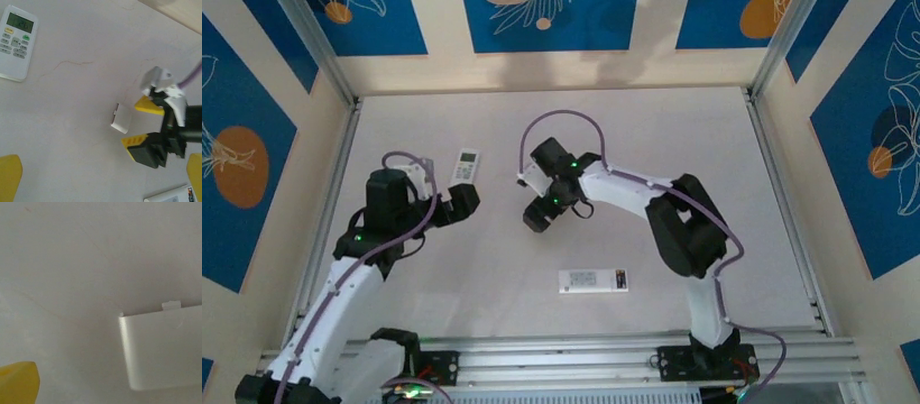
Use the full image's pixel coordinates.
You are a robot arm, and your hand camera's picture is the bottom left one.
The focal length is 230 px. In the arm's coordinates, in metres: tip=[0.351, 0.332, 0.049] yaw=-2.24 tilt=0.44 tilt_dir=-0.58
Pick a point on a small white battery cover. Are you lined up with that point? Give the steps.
Small white battery cover: pixel (178, 345)
Where the gripper would land: (140, 352)
Gap right in the picture ~ 0.020 m
Gap up in the picture ~ 0.006 m
Picture right, in the arm's axes = (cos(yaw), sin(yaw)) = (cos(-2.24), sin(-2.24)) = (-0.620, -0.784)
Picture up, in the arm's axes = (-sin(yaw), cos(yaw)) = (0.784, -0.620)
Move = gap right * picture right + gap up * picture up = 0.020 * (-0.620, -0.784) + 0.006 * (0.784, -0.620) = (-0.008, -0.019) m
Goal = tip + move = (0.351, 0.332) + (-0.008, -0.019) = (0.343, 0.313) m
Distance to move = sqrt((-0.008)**2 + (-0.019)**2) = 0.021 m
Lined up (within 0.02 m)? 0.021 >= 0.02, so no
